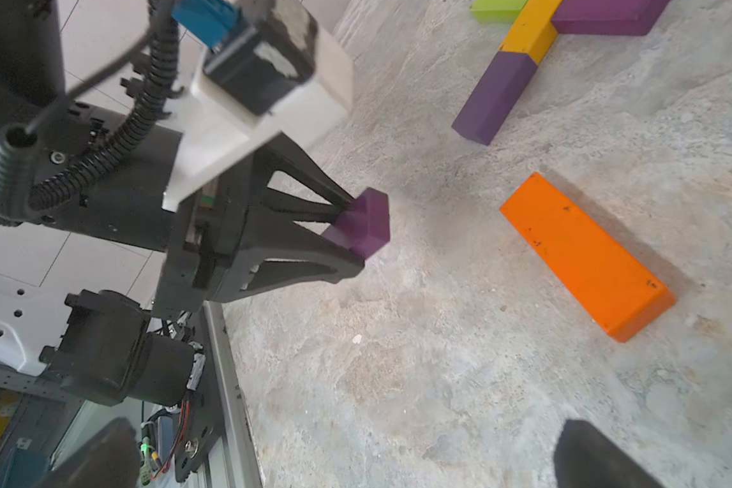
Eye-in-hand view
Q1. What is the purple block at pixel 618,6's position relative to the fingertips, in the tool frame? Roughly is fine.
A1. right 6in / up 3in / forward 8in

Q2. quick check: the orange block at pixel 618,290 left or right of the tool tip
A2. right

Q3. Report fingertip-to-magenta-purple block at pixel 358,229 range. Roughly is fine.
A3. around 6in

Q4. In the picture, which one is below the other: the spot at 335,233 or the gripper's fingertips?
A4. the gripper's fingertips

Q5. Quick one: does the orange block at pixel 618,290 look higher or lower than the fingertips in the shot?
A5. higher

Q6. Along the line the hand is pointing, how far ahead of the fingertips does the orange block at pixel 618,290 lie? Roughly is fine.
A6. around 3in

